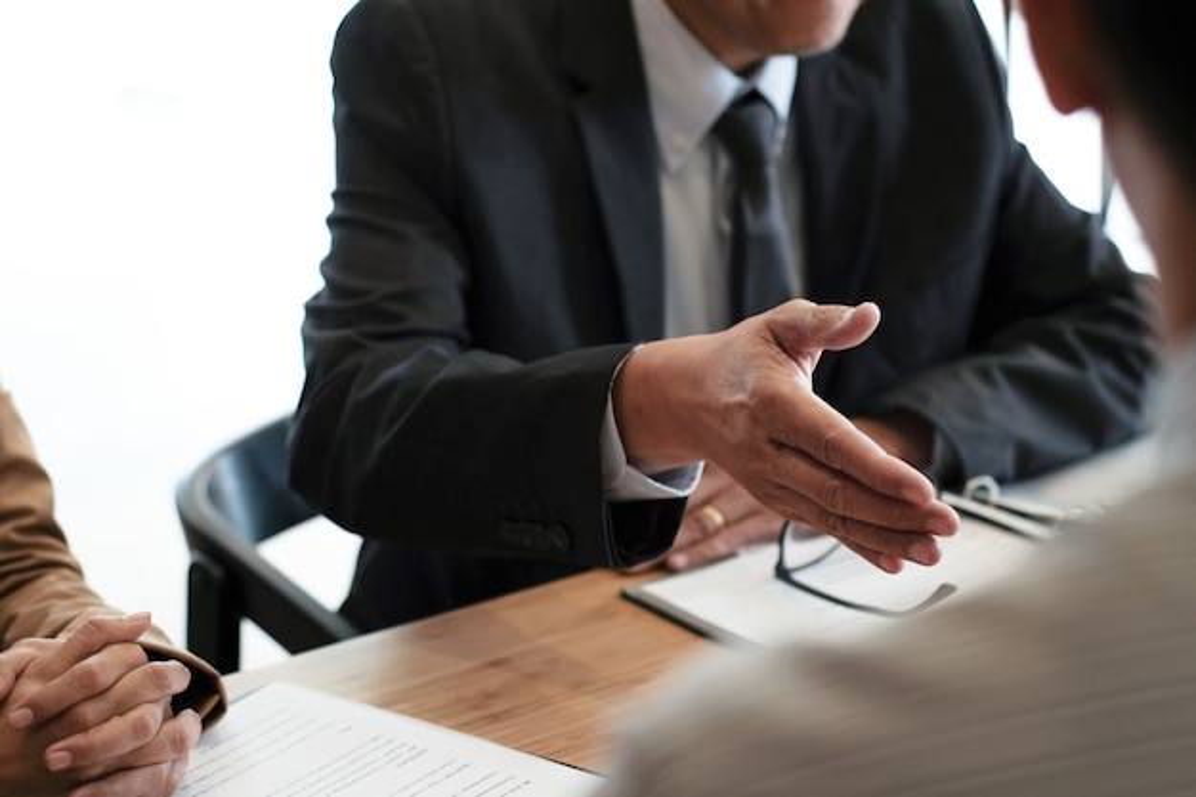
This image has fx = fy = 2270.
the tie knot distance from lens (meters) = 1.51
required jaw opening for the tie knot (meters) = 0.04
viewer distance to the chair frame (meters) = 1.36
